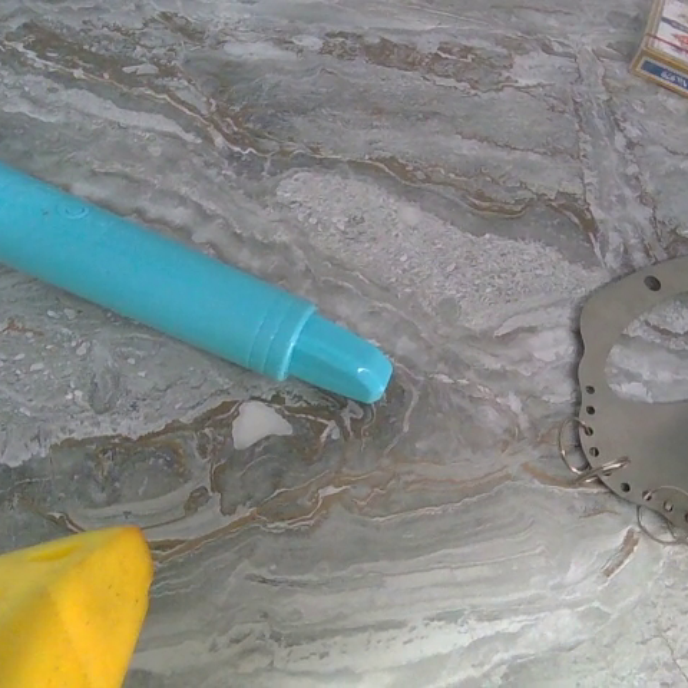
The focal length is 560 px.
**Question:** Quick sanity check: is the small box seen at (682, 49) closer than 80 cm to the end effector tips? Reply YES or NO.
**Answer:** YES

